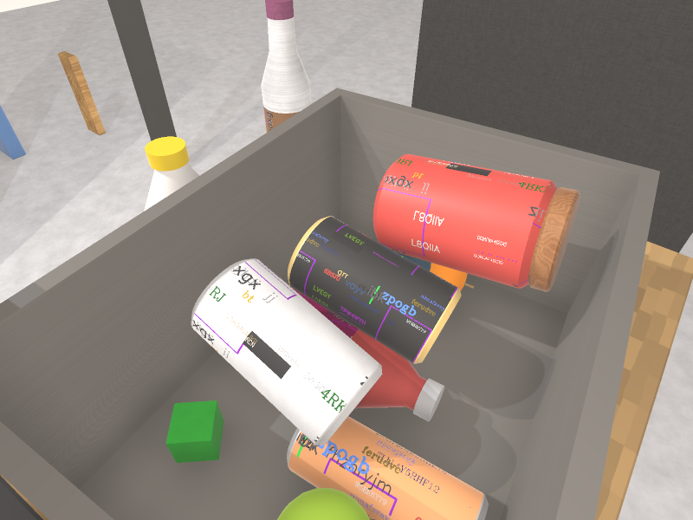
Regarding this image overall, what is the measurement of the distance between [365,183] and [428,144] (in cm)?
9.5

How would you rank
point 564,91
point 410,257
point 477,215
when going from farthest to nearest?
point 564,91 > point 410,257 > point 477,215

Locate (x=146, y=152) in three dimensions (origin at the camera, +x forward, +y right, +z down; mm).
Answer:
(342, -150, -81)

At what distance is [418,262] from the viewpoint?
0.399 metres

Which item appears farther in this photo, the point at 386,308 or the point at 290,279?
the point at 290,279

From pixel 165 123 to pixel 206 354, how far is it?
1560mm

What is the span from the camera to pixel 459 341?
442mm

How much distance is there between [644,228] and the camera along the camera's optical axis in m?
0.305

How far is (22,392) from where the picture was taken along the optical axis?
0.268m

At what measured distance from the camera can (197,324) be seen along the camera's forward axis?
0.300 m

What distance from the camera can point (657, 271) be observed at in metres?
0.519

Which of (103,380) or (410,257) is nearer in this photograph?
(103,380)

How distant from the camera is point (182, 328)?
375 millimetres

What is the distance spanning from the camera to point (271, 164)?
0.399 m

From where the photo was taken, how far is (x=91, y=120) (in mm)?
2098

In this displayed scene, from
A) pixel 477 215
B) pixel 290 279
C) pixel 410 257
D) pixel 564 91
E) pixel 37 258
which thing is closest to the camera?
pixel 477 215

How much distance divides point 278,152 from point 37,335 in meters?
0.229

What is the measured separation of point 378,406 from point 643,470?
0.999m

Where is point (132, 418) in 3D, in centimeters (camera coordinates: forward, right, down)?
(36.1, -17.0, 12.5)

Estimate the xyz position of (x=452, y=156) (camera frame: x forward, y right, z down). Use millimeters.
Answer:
(432, 101, -98)

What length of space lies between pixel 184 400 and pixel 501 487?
0.266 m

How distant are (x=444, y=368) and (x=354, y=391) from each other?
0.171 metres

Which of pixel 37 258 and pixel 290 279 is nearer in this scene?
pixel 290 279
